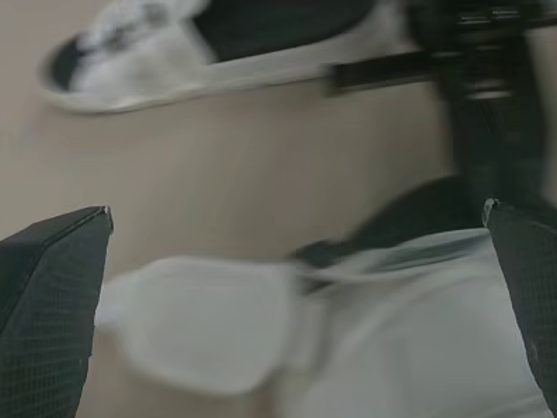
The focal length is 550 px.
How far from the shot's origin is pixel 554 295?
8.2 cm

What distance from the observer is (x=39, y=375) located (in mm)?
69

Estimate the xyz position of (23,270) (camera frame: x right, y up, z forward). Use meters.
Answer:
(-0.032, -0.008, 0.068)

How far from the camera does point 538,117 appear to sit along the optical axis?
194 mm

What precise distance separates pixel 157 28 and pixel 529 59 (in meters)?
0.229

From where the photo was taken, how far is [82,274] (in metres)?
0.087

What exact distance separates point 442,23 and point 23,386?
0.179 meters

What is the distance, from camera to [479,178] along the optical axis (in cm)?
19.6

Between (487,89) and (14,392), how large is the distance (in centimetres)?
18.2

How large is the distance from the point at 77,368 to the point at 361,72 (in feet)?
0.592

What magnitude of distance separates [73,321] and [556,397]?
0.073 metres

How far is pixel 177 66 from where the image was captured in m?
0.344

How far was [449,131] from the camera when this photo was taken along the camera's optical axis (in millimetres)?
203

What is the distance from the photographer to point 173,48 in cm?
33.8

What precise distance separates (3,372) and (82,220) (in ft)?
0.109

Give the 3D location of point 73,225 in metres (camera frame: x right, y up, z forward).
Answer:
(-0.032, -0.002, 0.085)

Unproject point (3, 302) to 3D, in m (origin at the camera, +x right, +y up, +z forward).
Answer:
(-0.032, -0.011, 0.063)

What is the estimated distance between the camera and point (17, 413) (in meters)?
0.063
